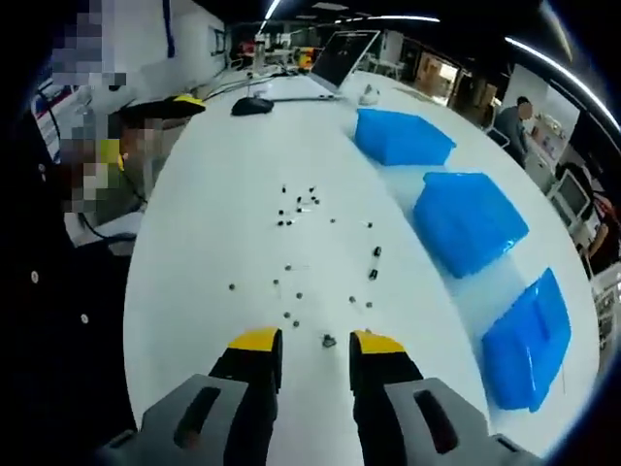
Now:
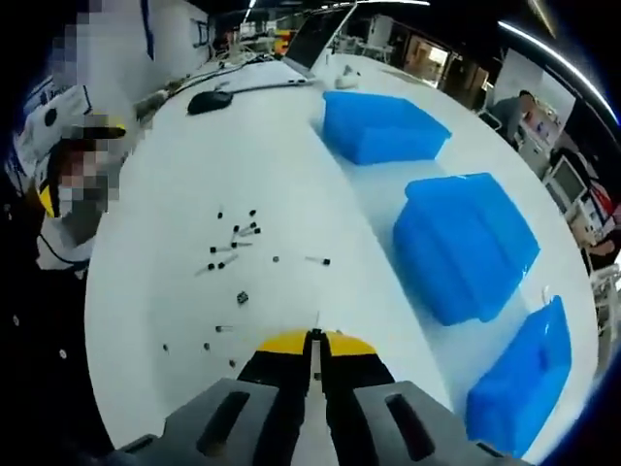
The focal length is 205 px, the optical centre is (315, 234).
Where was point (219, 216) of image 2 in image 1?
[283, 191]
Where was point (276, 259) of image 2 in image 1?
[332, 221]
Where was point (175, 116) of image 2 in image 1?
[219, 116]
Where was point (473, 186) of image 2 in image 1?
[472, 181]
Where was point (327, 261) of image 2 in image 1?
[370, 225]
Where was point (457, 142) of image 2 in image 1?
[462, 152]
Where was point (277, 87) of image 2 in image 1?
[310, 100]
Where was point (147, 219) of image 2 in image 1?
[211, 191]
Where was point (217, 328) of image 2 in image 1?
[287, 269]
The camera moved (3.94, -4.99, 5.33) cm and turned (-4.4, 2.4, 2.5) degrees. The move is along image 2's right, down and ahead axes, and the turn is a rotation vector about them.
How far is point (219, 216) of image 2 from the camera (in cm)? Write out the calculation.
Match in image 1: (283, 191)
Lens distortion: too large to triangulate
Estimated depth ≈ 17.7 cm
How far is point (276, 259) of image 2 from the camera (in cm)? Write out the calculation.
Match in image 1: (332, 221)
Lens distortion: small
Without the rotation = (332, 221) rotated by (4.4, -2.4, -2.5) degrees = (323, 205)
Parallax in y = 205 - 259 = -54 px
Pixels from centre = 205 - 234 = -29 px
Depth = (focal length · move down - pixels from centre · move ahead) / parallax = (205 · (-4.99) - (-29) · 5.33) / (-54) = (-1022.95 - (-154.57)) / (-54) = -868.38 / (-54) = 16.1 cm
